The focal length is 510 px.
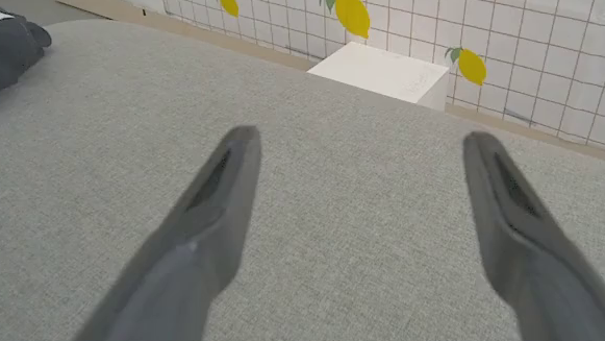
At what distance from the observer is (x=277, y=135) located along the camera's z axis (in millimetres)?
388

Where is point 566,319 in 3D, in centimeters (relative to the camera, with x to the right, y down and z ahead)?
(3.5, 2.0, 6.8)

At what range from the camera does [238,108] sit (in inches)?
16.64

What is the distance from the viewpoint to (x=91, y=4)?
5.020 ft

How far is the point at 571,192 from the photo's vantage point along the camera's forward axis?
0.332m

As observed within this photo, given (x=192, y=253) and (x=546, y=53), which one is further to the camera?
(x=546, y=53)

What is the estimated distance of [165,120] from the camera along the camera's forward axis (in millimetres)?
408

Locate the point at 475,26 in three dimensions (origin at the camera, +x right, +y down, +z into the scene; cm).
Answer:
(30.2, -24.9, 85.7)

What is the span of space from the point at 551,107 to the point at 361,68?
0.342 metres

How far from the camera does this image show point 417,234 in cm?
30.2

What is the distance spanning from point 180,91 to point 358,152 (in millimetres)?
177

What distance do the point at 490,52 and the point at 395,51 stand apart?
192 millimetres

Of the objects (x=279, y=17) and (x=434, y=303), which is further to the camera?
(x=279, y=17)

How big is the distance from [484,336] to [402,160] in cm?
14.0

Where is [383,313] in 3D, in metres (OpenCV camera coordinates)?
(0.040, 0.069, 0.260)

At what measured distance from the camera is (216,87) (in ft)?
1.502

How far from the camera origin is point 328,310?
26.3 cm

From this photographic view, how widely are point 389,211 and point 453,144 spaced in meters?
0.098

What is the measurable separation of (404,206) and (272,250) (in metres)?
0.086

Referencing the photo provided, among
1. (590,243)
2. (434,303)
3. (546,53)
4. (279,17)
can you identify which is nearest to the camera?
(434,303)

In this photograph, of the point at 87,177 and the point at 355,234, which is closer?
the point at 355,234

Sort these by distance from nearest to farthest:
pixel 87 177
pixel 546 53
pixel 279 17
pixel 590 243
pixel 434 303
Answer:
1. pixel 434 303
2. pixel 590 243
3. pixel 87 177
4. pixel 546 53
5. pixel 279 17

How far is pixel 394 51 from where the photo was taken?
98.8 cm
